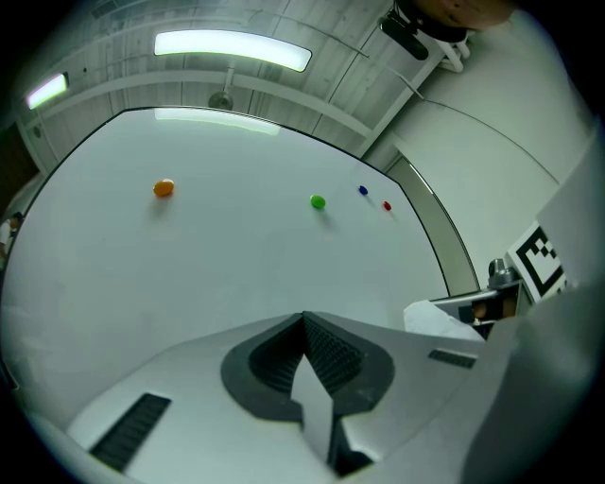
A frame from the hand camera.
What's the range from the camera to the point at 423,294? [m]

0.281 meters.

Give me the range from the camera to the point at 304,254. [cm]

19.3 centimeters or so.

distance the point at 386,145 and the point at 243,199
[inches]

Around 73.8 inches, point to point.

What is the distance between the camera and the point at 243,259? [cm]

Around 15.5 centimeters.

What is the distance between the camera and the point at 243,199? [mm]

Maybe 194 millimeters.

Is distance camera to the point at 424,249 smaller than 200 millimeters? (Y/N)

N

